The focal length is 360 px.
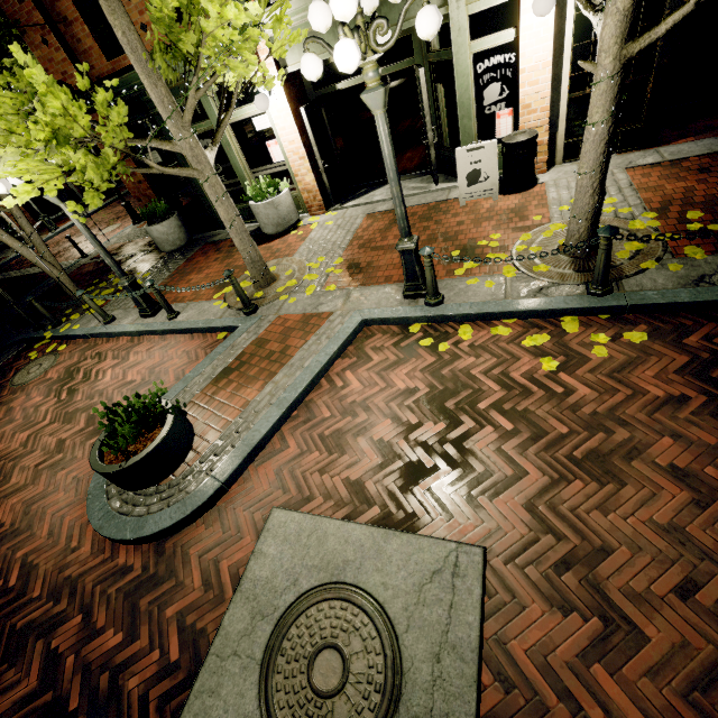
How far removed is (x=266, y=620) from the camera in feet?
9.67

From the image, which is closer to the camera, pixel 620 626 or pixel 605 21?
pixel 620 626

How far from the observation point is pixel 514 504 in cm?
306

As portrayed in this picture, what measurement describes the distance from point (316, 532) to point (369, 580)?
2.19 feet

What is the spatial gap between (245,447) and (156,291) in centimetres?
446

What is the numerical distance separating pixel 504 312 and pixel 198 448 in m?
4.25

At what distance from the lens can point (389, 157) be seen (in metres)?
4.21

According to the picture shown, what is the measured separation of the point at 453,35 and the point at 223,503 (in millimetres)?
8223

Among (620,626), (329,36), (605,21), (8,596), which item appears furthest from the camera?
(329,36)

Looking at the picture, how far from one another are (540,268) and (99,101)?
570 cm

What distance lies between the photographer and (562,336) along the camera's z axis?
4.25 meters

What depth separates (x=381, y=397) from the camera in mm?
4359

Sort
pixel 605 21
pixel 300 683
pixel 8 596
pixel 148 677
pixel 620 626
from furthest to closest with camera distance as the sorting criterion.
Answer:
pixel 8 596
pixel 605 21
pixel 148 677
pixel 300 683
pixel 620 626

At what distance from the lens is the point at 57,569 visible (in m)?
3.91

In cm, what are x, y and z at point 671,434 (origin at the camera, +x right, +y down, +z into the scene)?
(270, 66, 311)

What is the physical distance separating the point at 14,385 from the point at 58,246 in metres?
13.2

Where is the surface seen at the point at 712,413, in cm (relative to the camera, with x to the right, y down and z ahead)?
(309, 48, 314)

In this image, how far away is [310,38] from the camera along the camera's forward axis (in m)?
3.67

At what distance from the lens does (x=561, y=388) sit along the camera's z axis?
374 centimetres

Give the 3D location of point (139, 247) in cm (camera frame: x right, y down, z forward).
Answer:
(-744, -379, 1218)

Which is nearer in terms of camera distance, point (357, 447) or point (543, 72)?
point (357, 447)

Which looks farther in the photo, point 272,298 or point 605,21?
point 272,298

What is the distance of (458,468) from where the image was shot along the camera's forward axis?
3.44m
